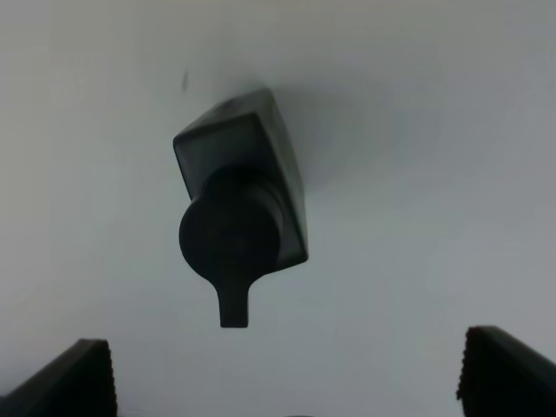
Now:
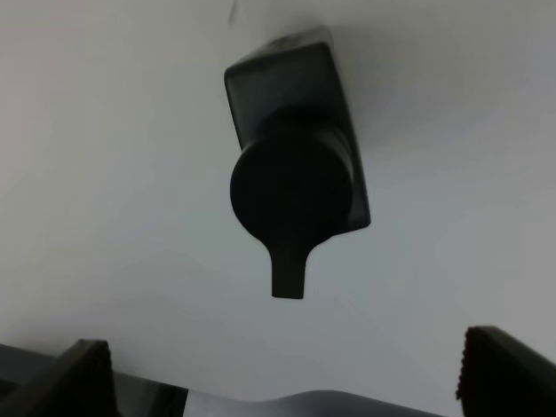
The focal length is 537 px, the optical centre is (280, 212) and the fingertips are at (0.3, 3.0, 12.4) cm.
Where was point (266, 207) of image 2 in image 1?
[209, 252]
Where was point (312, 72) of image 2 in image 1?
[246, 137]
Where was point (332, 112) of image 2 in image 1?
[266, 168]
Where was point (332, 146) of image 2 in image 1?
[262, 201]
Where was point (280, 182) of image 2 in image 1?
[219, 232]
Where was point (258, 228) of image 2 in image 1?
[204, 270]
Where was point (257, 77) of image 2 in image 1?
[200, 143]
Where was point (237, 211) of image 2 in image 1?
[186, 258]
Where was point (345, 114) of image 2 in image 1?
[277, 169]
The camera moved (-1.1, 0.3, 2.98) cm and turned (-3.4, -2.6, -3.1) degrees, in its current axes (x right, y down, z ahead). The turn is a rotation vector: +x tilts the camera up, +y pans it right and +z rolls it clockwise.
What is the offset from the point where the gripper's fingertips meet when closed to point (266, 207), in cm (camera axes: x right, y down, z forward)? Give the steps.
Match in image 1: (209, 252)
Lens distortion: small
Without the rotation = (209, 252) rotated by (3.4, 2.6, 3.1) degrees = (233, 217)
Shift in x = 233 - 266 = -33 px
Pixels from centre = 233 - 280 = -47 px
Depth = (focal length * move right - pixels from centre * move ahead) / shift = (537 * (-1.1) - (-47) * 2.98) / (-33) = (-590.7 - (-140.06)) / (-33) = -450.64 / (-33) = 13.7 cm
Right of the camera = (x - centre x) * depth / focal length = (266 - 280) * 13.7 / 537 = -0.4 cm
Down from the camera = (y - centre y) * depth / focal length = (207 - 212) * 13.7 / 537 = -0.1 cm
From the fingertips = (right, down, depth) - fingertips = (-0.4, -0.1, 13.7) - (0.3, 3.0, 12.4) = (-0.7, -3.1, 1.3) cm
Between the fingers? no
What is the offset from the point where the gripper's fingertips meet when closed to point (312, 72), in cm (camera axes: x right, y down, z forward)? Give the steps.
Match in image 1: (246, 137)
Lens distortion: small
Without the rotation = (246, 137) rotated by (3.4, 2.6, 3.1) degrees = (275, 103)
Shift in x = 275 - 312 = -37 px
Pixels from centre = 275 - 280 = -5 px
Depth = (focal length * move right - pixels from centre * move ahead) / shift = (537 * (-1.1) - (-5) * 2.98) / (-37) = (-590.7 - (-14.9)) / (-37) = -575.8 / (-37) = 15.6 cm
Right of the camera = (x - centre x) * depth / focal length = (312 - 280) * 15.6 / 537 = 0.9 cm
Down from the camera = (y - centre y) * depth / focal length = (72 - 212) * 15.6 / 537 = -4.1 cm
From the fingertips = (right, down, depth) - fingertips = (0.9, -4.1, 15.6) - (0.3, 3.0, 12.4) = (0.6, -7.1, 3.2) cm
Between the fingers? no
